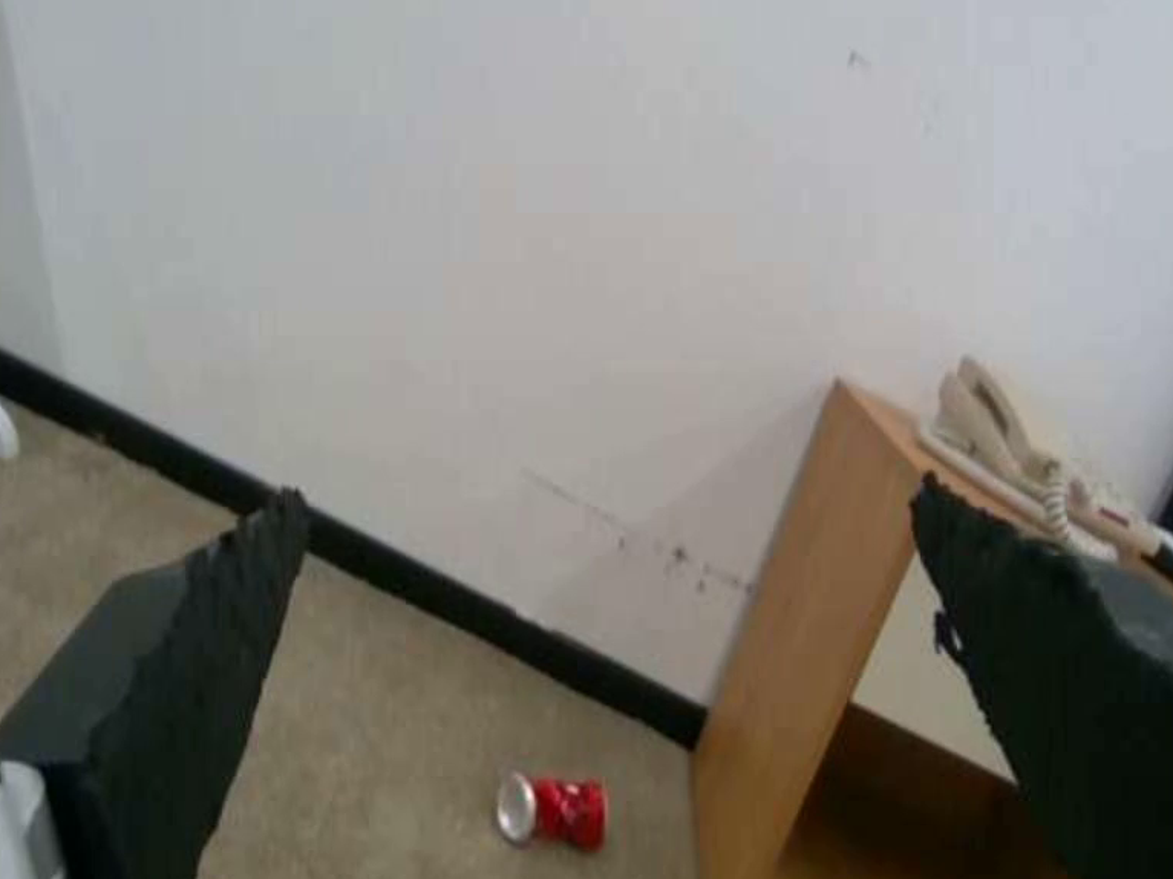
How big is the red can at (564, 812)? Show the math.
True span ≈ 12.1 cm
Opposite edges: (496, 806), (606, 817)
Apparent span = √((606 − 496)² + (817 − 806)²) = 111 px
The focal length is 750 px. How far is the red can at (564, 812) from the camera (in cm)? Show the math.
Depth = focal length × true span ÷ apparent span = 750 × 12.1 ÷ 111 = 81.8 cm
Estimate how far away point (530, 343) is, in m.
0.934
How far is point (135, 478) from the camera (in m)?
1.007
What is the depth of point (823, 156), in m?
0.837
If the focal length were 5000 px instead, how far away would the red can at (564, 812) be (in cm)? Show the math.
Depth = focal length × true span ÷ apparent span = 5000 × 12.1 ÷ 111 = 545.0 cm
